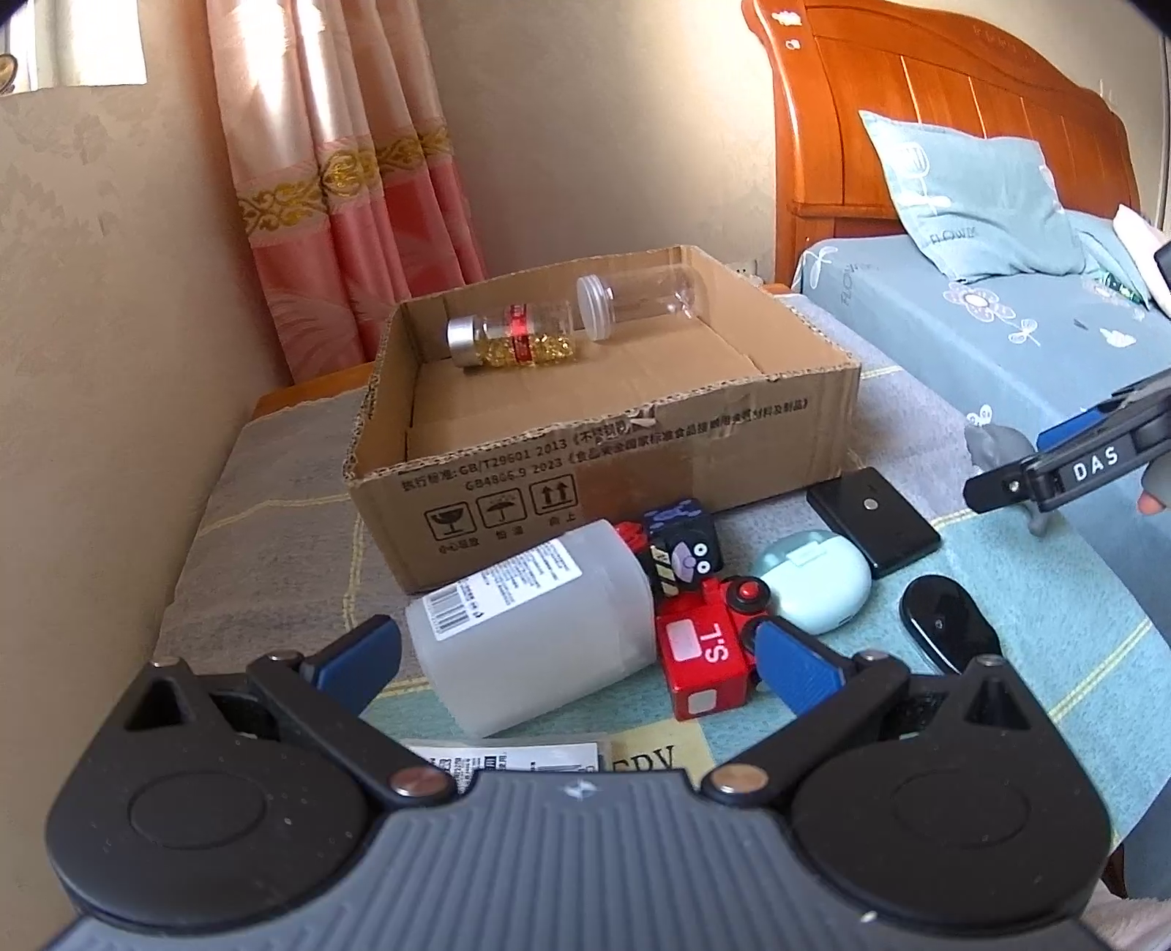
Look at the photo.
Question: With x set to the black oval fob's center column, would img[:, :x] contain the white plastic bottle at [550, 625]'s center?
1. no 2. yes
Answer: 2

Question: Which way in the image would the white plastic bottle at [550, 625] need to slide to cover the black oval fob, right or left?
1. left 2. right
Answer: 2

